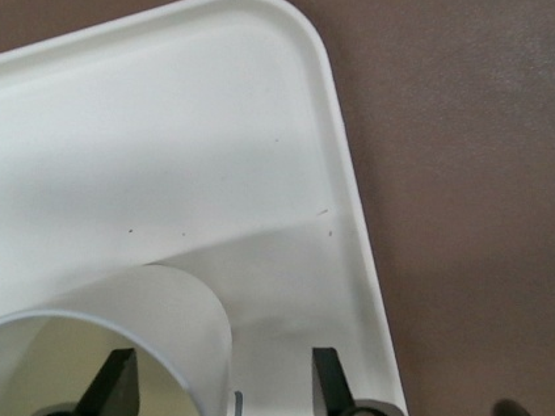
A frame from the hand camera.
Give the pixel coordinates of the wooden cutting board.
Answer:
I'd need a view that shows the wooden cutting board, and this one doesn't.
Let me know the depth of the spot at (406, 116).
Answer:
18.8 cm
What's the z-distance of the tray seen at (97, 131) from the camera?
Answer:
19.4 cm
